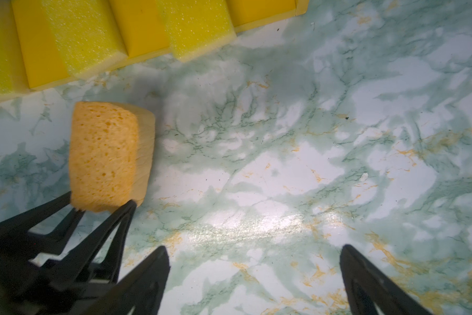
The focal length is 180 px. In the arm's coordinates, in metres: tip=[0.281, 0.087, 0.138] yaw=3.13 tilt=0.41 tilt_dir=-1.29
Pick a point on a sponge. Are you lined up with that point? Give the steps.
Sponge: at (112, 128)
Going straight down, the gripper lands at: (262, 190)
Gap right in the picture ≈ -0.153 m
Gap up in the picture ≈ 0.068 m
Picture right, in the arm's axes = (cos(yaw), sin(yaw)) = (cos(3.13), sin(3.13)) = (-1.000, 0.012)
Picture up, in the arm's axes = (-sin(yaw), cos(yaw)) = (-0.012, -1.000)
Move = gap right × picture right + gap up × picture up = -0.153 × (-1.000, 0.012) + 0.068 × (-0.012, -1.000) = (0.152, -0.070) m
Goal = tip + move = (0.281, 0.087) + (0.152, -0.070) = (0.433, 0.017) m
Length of the move = √(0.152² + (-0.070)²) = 0.167 m
Lined up (within 0.02 m)? 0.167 ≥ 0.02, so no
